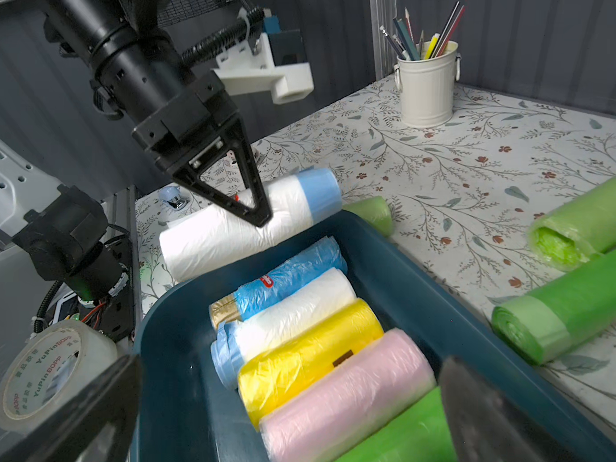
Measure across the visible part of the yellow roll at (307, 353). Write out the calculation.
True span ≈ 12.5 cm
Edge pixels: (243, 402), (369, 308)
Apparent span = √((369 − 243)² + (402 − 308)²) = 157 px
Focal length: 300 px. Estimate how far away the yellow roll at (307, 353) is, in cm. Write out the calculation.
Depth = focal length × true span ÷ apparent span = 300 × 12.5 ÷ 157 = 23.9 cm
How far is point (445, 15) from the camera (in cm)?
64.5
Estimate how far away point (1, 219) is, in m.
0.33
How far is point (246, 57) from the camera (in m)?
0.23
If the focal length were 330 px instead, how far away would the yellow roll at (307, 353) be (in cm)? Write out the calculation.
Depth = focal length × true span ÷ apparent span = 330 × 12.5 ÷ 157 = 26.3 cm
